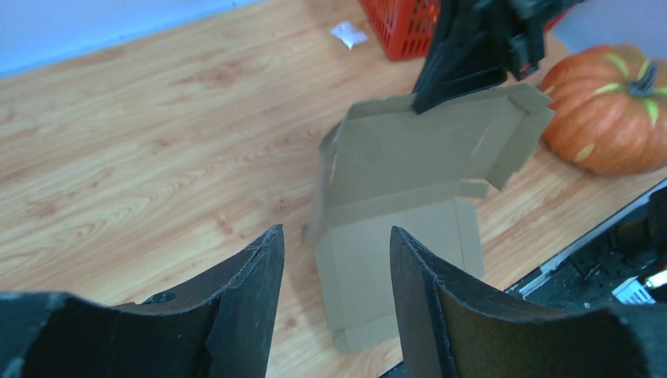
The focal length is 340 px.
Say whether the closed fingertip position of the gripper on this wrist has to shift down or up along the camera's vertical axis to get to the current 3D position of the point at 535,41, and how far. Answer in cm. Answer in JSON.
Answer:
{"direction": "up", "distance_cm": 12.0}

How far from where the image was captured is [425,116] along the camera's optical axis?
1.055ft

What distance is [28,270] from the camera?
1.494 feet

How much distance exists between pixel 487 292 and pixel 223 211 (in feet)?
1.574

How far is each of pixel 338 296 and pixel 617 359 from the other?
0.410 meters

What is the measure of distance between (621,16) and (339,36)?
22.12 inches

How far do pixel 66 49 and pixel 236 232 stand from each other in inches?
18.72

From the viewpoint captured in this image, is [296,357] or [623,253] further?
[623,253]

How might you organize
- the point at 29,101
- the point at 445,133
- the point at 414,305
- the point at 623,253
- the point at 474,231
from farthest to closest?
the point at 29,101 → the point at 623,253 → the point at 474,231 → the point at 445,133 → the point at 414,305

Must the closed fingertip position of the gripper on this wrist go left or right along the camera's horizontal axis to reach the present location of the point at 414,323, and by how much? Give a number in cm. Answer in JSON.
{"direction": "right", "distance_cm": 2.4}

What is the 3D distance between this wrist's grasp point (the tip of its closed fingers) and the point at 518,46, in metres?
0.192

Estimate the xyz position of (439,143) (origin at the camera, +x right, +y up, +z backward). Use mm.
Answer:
(106, 52, -363)

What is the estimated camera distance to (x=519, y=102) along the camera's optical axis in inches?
14.10

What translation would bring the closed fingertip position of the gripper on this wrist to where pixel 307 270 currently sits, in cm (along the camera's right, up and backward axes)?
(-4.4, -9.5, -33.8)

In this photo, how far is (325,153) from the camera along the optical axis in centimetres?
31.7

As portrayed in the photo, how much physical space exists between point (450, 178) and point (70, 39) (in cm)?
69.1

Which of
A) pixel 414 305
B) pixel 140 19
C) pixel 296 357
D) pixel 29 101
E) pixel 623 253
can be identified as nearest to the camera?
pixel 414 305

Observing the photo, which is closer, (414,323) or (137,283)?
(414,323)

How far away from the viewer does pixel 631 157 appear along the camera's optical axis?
1.635 feet

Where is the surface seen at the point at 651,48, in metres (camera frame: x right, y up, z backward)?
(0.602, 0.277, -0.650)

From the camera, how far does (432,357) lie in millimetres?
81

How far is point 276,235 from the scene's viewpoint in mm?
129

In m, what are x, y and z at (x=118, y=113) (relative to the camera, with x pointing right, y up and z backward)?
(-0.371, 0.131, -0.564)

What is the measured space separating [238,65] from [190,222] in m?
0.307

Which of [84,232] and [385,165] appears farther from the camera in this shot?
[84,232]

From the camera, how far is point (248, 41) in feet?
2.139

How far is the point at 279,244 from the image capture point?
0.436 ft
